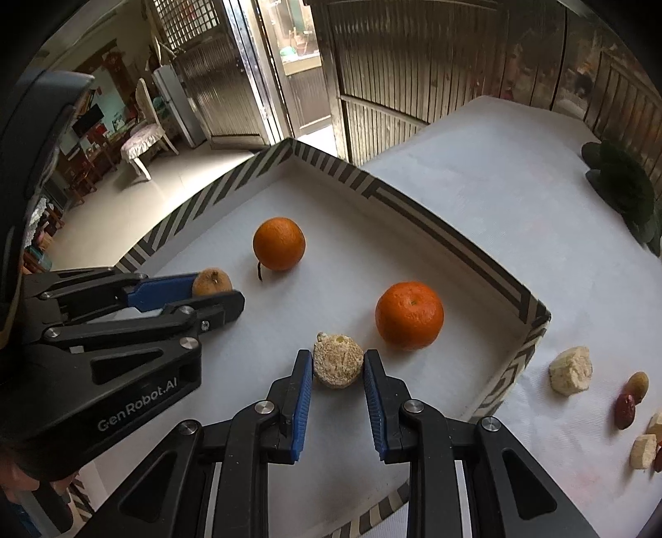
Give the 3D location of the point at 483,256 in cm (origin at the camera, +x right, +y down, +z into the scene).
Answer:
(7.5, -1.8, 11.0)

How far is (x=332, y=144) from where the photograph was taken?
1.559 metres

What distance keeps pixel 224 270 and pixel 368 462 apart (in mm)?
150

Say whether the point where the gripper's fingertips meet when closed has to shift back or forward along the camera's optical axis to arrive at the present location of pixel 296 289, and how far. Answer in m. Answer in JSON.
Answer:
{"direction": "forward", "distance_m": 0.023}

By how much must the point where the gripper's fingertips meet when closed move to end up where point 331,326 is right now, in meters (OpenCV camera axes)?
(-0.002, -0.019, 0.010)

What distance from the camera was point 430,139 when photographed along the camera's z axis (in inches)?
8.62

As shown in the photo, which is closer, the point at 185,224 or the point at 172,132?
the point at 185,224

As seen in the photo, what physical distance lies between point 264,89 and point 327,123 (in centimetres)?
62.5

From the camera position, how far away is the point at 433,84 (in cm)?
46.6

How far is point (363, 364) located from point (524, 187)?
219mm

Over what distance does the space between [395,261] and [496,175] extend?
14.8cm

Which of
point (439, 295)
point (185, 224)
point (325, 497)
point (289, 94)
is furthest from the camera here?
point (289, 94)

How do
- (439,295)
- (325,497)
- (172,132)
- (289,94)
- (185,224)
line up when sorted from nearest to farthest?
(325,497) → (439,295) → (185,224) → (289,94) → (172,132)

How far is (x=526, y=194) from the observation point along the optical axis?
0.168 m

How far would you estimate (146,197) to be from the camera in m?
1.739

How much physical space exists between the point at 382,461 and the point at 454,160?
0.800 feet

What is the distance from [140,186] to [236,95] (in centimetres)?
147.5

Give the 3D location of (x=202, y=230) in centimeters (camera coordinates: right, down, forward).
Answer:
(-10.7, -5.2, 18.7)

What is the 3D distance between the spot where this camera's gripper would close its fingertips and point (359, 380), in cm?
1.6

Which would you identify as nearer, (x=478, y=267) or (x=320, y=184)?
(x=478, y=267)

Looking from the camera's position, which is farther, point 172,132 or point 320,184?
point 172,132

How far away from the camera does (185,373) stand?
2.97 inches

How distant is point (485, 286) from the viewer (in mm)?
117

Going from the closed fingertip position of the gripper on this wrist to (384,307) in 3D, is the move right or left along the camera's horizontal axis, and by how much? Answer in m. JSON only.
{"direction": "right", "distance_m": 0.022}

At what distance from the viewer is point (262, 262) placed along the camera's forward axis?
147mm

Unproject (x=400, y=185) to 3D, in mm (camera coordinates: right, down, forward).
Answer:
(54, -87, 187)

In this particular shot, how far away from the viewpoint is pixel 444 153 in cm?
20.3
